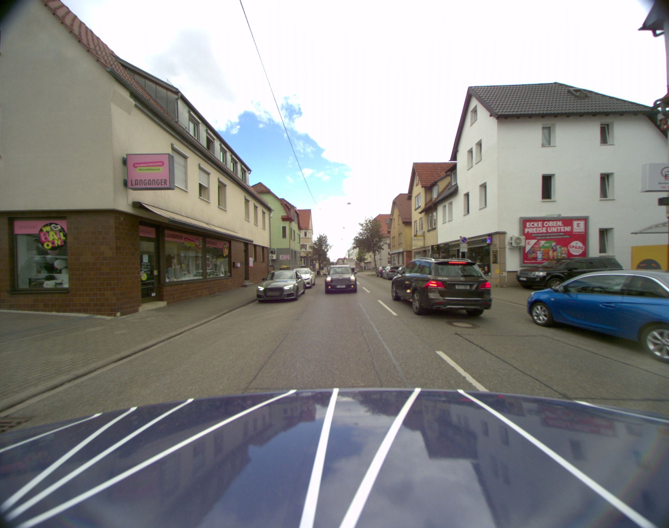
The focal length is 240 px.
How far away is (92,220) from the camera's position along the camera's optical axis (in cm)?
697

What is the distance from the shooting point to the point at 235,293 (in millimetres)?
13871

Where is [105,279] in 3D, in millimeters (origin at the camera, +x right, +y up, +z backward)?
(-6552, -441, -7002)

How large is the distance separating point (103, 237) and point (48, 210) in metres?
1.59

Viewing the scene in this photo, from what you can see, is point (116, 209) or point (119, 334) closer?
point (119, 334)

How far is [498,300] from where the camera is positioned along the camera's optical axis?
546 centimetres

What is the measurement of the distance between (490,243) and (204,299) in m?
16.0

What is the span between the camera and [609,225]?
44.8ft

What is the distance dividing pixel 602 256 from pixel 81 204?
23.4 metres

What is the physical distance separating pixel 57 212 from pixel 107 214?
128cm

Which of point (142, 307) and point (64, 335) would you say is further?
point (142, 307)

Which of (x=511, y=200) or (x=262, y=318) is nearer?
(x=262, y=318)

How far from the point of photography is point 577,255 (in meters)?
13.6

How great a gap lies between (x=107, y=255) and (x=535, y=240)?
19.1 metres

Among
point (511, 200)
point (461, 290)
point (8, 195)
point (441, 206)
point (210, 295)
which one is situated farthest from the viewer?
point (441, 206)

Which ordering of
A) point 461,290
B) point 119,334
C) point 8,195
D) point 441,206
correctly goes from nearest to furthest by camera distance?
point 461,290 → point 119,334 → point 8,195 → point 441,206

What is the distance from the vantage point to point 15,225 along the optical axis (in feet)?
23.3

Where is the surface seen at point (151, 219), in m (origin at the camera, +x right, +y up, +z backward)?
(-6.18, 1.49, -8.27)

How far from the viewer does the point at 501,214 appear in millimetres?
13752

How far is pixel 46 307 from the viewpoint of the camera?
7017 millimetres

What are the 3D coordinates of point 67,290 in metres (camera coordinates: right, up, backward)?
(-8.12, -0.82, -7.46)

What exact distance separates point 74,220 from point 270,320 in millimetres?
6214

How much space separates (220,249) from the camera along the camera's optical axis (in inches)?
533
